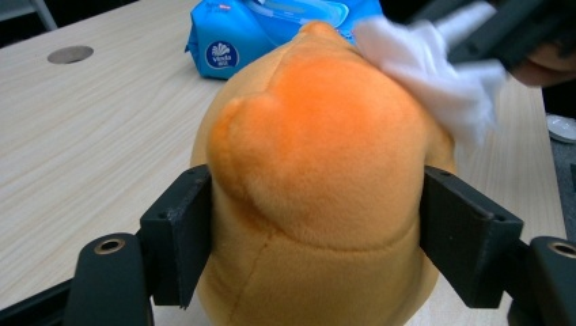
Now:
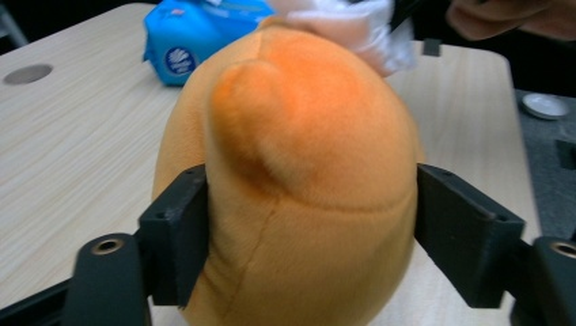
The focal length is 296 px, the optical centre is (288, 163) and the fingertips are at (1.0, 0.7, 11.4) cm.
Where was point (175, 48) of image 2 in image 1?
[219, 42]
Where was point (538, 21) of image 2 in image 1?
out of view
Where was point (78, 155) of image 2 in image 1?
[119, 138]
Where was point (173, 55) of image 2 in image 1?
[215, 48]
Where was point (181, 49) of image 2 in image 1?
[224, 44]
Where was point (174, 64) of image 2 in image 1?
[216, 57]
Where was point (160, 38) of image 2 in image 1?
[205, 31]
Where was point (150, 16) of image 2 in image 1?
[196, 9]
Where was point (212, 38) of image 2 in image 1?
[256, 36]
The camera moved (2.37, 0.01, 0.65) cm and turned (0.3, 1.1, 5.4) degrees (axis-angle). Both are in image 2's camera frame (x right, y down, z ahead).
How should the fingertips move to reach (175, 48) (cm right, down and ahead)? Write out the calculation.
In image 1: (219, 42)
Lens distortion: small
Without the rotation = (219, 42) rotated by (-0.3, -1.1, -5.4) degrees = (202, 51)
Parallax in x = 202 − 175 = 27 px
Pixels from centre = 202 − 288 = -86 px
Depth = (focal length × move right − pixels from centre × move ahead) / parallax = (296 × 2.37 − (-86) × 0.65) / 27 = (701.52 − (-55.9)) / 27 = 757.42 / 27 = 28.1 cm
Right of the camera = (x − centre x) × depth / focal length = (175 − 288) × 28.1 / 296 = -10.7 cm
Down from the camera = (y − centre y) × depth / focal length = (48 − 163) × 28.1 / 296 = -10.9 cm
From the fingertips = (right, down, depth) − fingertips = (-10.7, -10.9, 28.1) − (1.0, 0.7, 11.4) = (-11.7, -11.6, 16.7) cm
Would closing now pinch that exact spot? no
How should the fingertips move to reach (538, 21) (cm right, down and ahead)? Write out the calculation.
In image 1: out of view, so can't triangulate
Depth by eye ≈ 17.5 cm
Right of the camera ≈ 15.0 cm
Down from the camera ≈ -8.5 cm
From the fingertips = (right, down, depth) − fingertips = (15.0, -8.5, 17.5) − (1.0, 0.7, 11.4) = (14.0, -9.2, 6.1) cm
Would closing now pinch that exact spot? no
